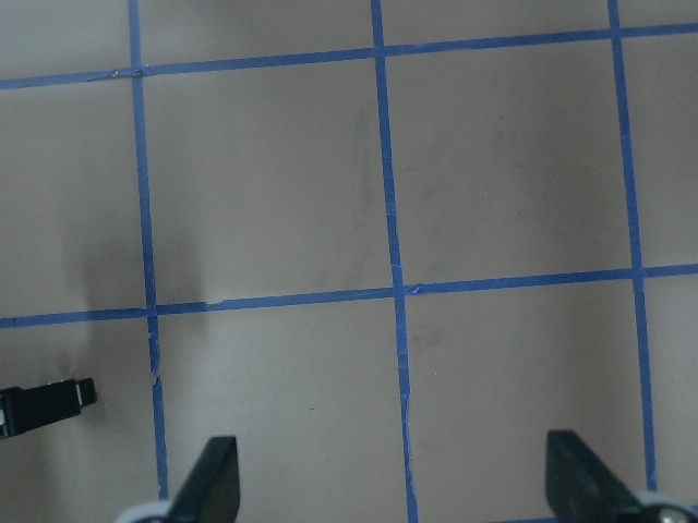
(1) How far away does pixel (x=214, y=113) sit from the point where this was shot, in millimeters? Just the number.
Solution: 496
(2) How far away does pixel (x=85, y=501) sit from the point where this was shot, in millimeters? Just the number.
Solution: 497
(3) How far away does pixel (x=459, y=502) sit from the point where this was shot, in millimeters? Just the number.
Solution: 494
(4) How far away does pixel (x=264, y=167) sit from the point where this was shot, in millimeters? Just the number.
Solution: 496
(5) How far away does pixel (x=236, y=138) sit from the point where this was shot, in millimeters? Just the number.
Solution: 496
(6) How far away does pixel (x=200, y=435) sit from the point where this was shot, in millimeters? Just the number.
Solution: 496
